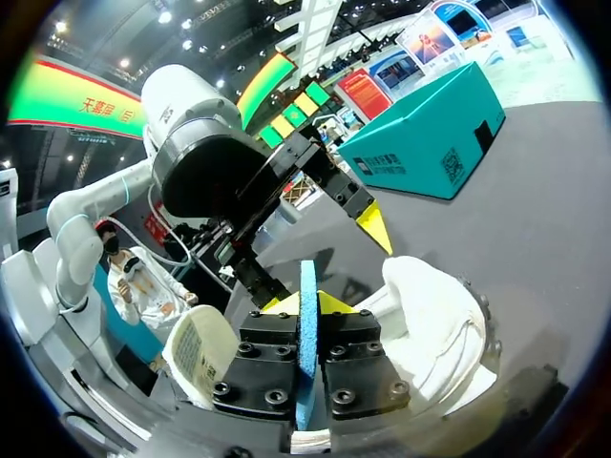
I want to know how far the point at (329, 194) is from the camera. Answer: ~5.7 inches
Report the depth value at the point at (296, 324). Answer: ~3.1 inches
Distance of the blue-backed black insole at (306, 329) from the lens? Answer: ~3.0 inches
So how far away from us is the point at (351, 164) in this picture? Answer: ~21.4 inches
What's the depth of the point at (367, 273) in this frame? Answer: ~11.1 inches
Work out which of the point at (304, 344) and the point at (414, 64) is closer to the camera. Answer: The point at (304, 344)
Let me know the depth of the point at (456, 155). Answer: ~9.2 inches
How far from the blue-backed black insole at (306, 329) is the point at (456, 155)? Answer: ~12.1 inches
